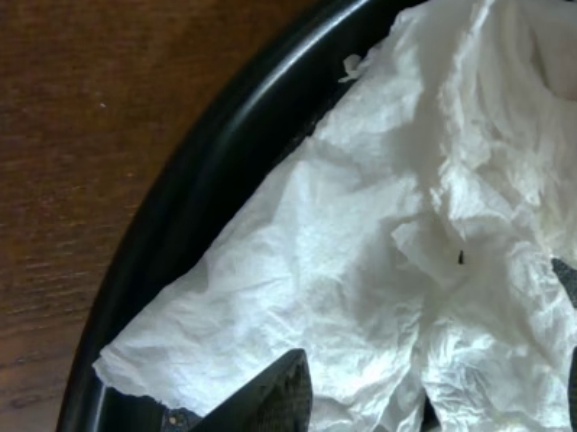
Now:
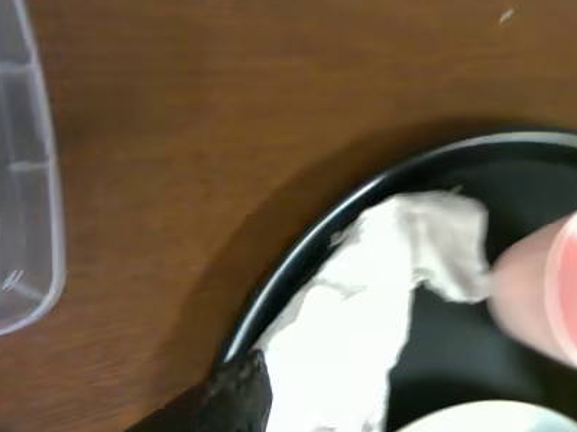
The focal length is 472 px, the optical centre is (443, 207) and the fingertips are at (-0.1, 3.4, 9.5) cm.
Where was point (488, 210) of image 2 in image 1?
out of view
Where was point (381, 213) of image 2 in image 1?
[439, 12]
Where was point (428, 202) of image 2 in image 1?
out of view
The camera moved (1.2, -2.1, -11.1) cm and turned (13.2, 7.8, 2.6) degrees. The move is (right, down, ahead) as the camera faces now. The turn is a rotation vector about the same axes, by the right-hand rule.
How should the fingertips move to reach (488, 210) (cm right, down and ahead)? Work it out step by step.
In image 1: out of view, so can't triangulate
Estimated depth: about 27.4 cm
Right of the camera = (x - centre x) * depth / focal length = (488 - 443) * 27.4 / 472 = 2.6 cm
Down from the camera = (y - centre y) * depth / focal length = (210 - 207) * 27.4 / 472 = 0.2 cm
From the fingertips = (right, down, depth) - fingertips = (2.6, 0.2, 27.4) - (-0.1, 3.4, 9.5) = (2.7, -3.2, 17.9) cm
Between the fingers? no
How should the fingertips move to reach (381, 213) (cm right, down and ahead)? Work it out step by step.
In image 1: (439, 12)
Lens distortion: small
Corrected for the turn = (439, 12) rotated by (-13.2, -7.8, -2.6) degrees = (370, 131)
Disparity in y = 131 - 213 = -82 px
Pixels from centre = 131 - 207 = -76 px
Depth = (focal length * move down - pixels from centre * move ahead) / disparity = (472 * (-2.1) - (-76) * (-11.1)) / (-82) = (-991.2 - 843.6) / (-82) = -1834.8 / (-82) = 22.4 cm
Right of the camera = (x - centre x) * depth / focal length = (381 - 443) * 22.4 / 472 = -2.9 cm
Down from the camera = (y - centre y) * depth / focal length = (213 - 207) * 22.4 / 472 = 0.3 cm
From the fingertips = (right, down, depth) - fingertips = (-2.9, 0.3, 22.4) - (-0.1, 3.4, 9.5) = (-2.8, -3.1, 12.9) cm
Between the fingers? no
